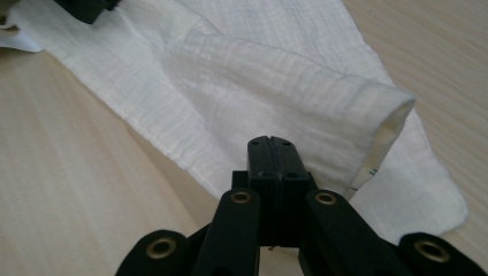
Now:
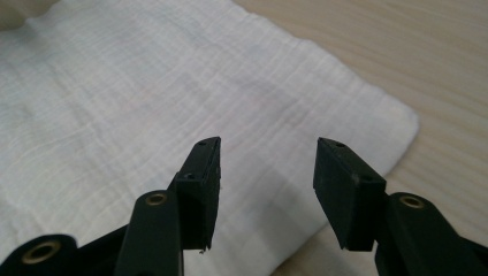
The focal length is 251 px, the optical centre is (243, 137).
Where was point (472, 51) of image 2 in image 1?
out of view
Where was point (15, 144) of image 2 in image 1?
[118, 100]
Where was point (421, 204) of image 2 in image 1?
on the gripper
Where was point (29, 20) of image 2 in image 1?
out of view
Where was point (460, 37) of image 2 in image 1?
out of view
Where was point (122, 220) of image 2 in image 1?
[221, 187]
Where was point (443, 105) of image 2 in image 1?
out of view
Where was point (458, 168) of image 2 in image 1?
out of view
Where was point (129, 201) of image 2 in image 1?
[227, 173]
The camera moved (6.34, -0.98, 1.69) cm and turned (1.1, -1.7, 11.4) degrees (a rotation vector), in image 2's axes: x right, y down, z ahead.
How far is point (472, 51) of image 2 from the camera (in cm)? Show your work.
Match in image 1: out of view, so can't triangulate
Depth ≈ 17.1 cm
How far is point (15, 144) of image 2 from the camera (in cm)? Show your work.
Match in image 1: (118, 100)
Lens distortion: small
Without the rotation = (118, 100) rotated by (-1.1, 1.7, -11.4) degrees = (123, 130)
Disparity in x = 123 - 15 = 108 px
Pixels from centre = 123 - 243 = -120 px
Depth = (focal length * move right - pixels from centre * move ahead) / disparity = (251 * 6.34 - (-120) * 1.69) / 108 = (1591.34 - (-202.8)) / 108 = 1794.14 / 108 = 16.6 cm
